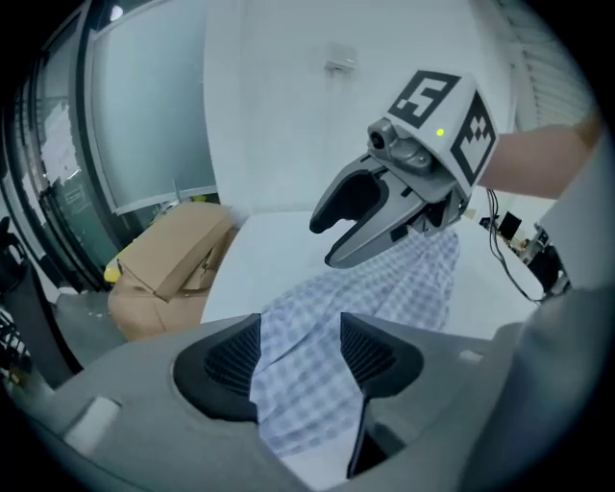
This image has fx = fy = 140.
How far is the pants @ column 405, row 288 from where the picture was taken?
Approximately 9.3 in.

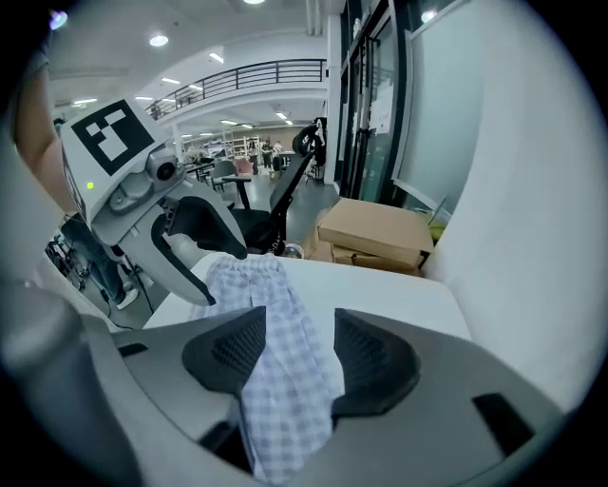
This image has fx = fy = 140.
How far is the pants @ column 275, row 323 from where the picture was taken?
Approximately 7.6 in.

